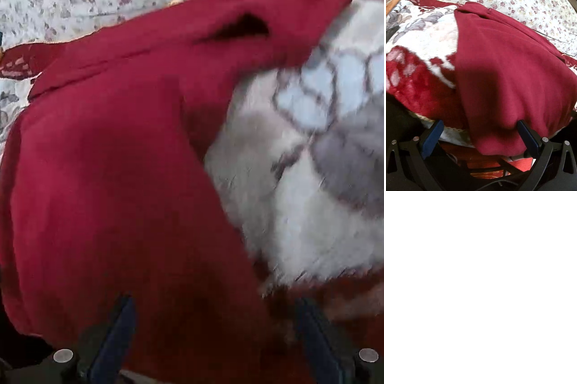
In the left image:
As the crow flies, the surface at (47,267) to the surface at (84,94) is 162 mm.
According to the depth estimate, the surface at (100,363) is 67 mm from the camera.
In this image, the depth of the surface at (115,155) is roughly 177 mm.
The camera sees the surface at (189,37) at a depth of 211 mm.
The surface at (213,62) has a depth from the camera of 183 mm.
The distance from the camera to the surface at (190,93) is 178 mm.
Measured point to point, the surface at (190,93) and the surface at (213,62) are 31 mm apart.
